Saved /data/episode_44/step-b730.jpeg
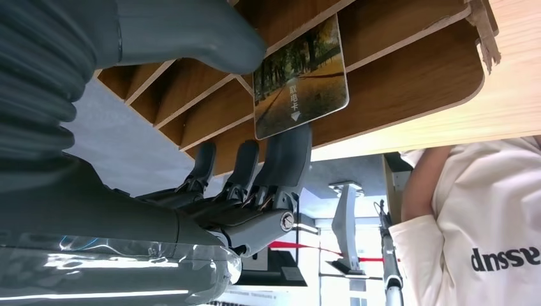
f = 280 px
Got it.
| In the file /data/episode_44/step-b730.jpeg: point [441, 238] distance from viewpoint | 71 cm |
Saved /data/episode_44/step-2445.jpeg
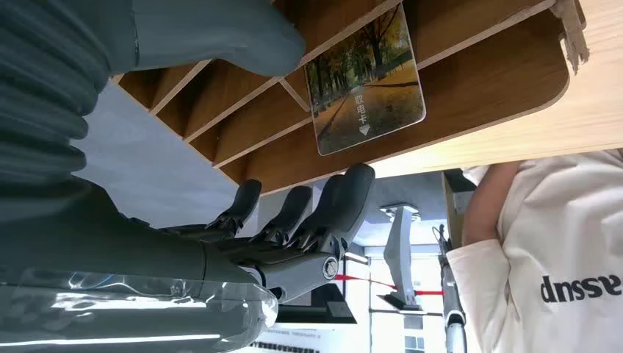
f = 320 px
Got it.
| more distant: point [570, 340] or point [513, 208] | point [513, 208] |
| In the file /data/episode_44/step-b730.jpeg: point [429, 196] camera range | 76 cm |
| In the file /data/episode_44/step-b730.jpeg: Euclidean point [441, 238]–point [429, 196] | 11 cm |
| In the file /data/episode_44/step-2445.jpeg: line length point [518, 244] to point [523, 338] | 20 cm |
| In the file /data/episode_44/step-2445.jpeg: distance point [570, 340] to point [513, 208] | 28 cm |
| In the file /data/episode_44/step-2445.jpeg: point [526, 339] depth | 65 cm |
